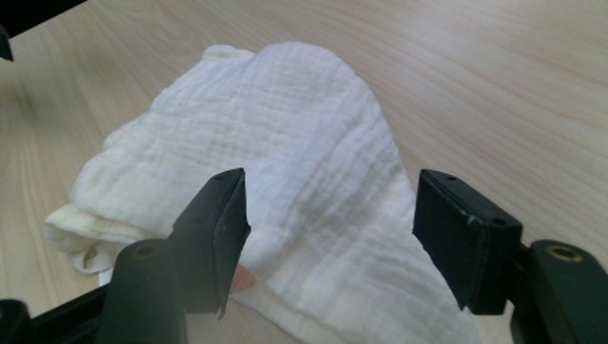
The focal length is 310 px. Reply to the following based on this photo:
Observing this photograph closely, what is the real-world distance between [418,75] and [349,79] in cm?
6.8

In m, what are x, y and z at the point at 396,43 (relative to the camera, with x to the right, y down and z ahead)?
(0.071, -0.098, 0.235)

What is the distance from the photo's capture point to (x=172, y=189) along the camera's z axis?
0.560 feet

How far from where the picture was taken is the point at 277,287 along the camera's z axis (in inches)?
5.78

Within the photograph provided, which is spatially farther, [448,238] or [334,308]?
[334,308]

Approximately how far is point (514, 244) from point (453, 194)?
0.02 metres

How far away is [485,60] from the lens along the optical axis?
0.684ft

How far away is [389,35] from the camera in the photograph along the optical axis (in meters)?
0.24

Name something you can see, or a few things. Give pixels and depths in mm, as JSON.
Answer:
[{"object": "muslin cloth", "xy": [287, 178], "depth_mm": 146}]

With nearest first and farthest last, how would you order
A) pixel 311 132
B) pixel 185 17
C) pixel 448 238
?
pixel 448 238, pixel 311 132, pixel 185 17

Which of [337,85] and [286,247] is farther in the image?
[337,85]

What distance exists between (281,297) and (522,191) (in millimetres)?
130

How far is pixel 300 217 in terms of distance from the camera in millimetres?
137

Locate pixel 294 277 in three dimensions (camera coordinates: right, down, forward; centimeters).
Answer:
(-0.4, 5.0, 14.9)

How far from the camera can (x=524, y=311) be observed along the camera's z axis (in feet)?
0.21

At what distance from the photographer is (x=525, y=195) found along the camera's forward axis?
153mm

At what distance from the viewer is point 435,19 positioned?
243 mm

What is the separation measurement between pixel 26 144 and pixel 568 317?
33.5 centimetres
